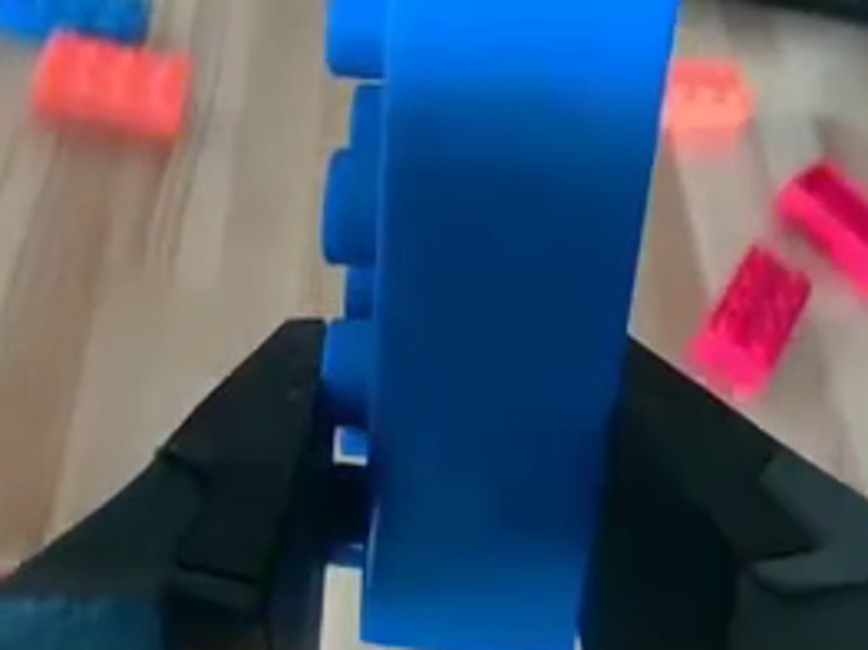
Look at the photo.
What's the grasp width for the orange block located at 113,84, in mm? 35mm
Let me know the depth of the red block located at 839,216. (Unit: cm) 50.2cm
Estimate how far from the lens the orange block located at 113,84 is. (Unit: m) 0.450m
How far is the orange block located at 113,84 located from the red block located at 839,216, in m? 0.340m
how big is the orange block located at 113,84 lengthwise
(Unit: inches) 2.4in
